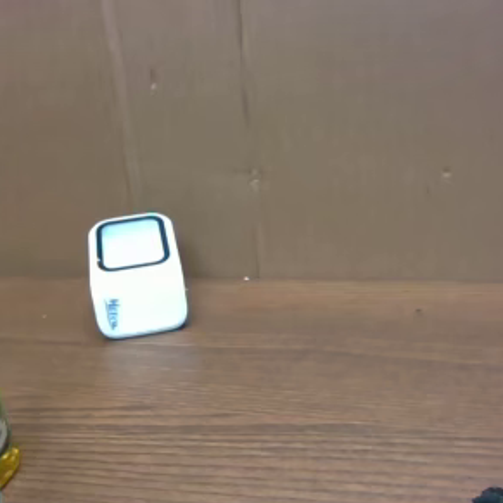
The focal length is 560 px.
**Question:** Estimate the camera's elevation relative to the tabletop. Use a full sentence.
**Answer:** The camera is 25.5 cm above the tabletop.

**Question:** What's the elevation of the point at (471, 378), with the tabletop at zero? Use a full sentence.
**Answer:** The point at (471, 378) is 0.0 cm above the tabletop.

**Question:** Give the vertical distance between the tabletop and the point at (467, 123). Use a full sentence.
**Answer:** The point at (467, 123) is 15.9 cm above the tabletop.

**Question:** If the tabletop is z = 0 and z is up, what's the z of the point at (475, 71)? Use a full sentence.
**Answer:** The point at (475, 71) is 20.4 cm above the tabletop.

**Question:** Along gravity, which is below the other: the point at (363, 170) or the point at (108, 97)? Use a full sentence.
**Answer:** The one that's lower is the point at (363, 170).

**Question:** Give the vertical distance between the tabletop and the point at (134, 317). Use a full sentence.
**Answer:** Measured up from the tabletop, the point at (134, 317) is at 2.2 cm.

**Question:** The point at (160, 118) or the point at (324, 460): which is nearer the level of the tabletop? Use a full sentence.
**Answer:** Of the point at (160, 118) and the point at (324, 460), the point at (324, 460) is lower.

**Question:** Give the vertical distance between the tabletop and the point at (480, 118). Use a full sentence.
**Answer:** Measured up from the tabletop, the point at (480, 118) is at 16.3 cm.

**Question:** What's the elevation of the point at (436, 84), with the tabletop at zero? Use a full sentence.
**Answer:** Measured up from the tabletop, the point at (436, 84) is at 19.5 cm.

